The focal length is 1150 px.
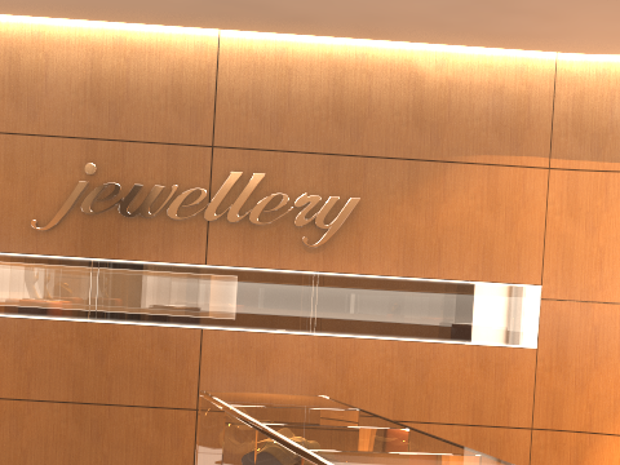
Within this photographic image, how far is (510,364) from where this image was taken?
288 inches

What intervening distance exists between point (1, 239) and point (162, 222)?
1008 mm

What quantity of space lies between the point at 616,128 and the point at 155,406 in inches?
134

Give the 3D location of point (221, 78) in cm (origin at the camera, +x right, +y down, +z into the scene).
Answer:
(-56, -97, 729)

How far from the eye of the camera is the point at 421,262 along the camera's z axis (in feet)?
24.0

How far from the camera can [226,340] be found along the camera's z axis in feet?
23.6

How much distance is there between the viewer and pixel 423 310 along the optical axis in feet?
24.0

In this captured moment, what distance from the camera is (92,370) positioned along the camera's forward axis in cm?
713

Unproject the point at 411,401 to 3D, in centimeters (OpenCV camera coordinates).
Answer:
(65, 107, 726)

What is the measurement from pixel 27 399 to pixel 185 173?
68.4 inches

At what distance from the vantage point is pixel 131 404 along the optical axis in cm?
714

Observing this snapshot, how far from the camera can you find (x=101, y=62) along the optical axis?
285 inches

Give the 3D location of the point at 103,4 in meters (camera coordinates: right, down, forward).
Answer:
(-1.20, -1.32, 6.74)

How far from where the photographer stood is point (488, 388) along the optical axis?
7.31m

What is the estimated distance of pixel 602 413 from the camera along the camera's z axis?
728 cm

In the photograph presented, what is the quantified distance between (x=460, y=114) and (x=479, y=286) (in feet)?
3.59

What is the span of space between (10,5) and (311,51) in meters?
1.86

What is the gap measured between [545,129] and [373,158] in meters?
1.11
